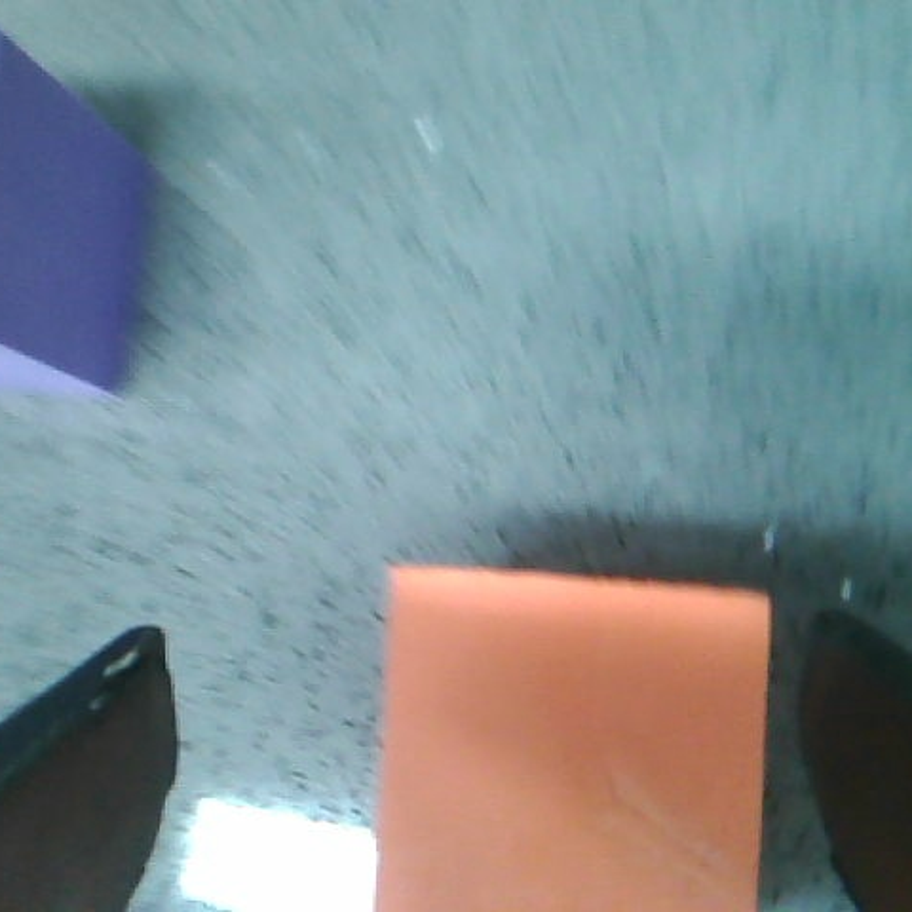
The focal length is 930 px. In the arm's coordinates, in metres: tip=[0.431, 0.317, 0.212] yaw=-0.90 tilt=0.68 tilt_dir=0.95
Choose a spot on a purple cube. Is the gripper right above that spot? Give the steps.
Purple cube: at (16, 198)
Going straight down, the gripper lands at: (548, 694)
Gap right in the image: about -0.104 m
Gap up in the image: about 0.099 m
Image right, in the arm's axes = (cos(yaw), sin(yaw)) = (cos(-0.90), sin(-0.90)) = (0.622, -0.783)
Image up, in the arm's axes = (-sin(yaw), cos(yaw)) = (0.783, 0.622)
Move = gap right * image right + gap up * image up = -0.104 * (0.622, -0.783) + 0.099 * (0.783, 0.622) = (0.013, 0.143) m
Goal = tip + move = (0.431, 0.317) + (0.013, 0.143) = (0.444, 0.460) m
Distance to move = sqrt(0.013^2 + 0.143^2) = 0.144 m
Lined up (within 0.02 m)? 0.144 >= 0.02, so no
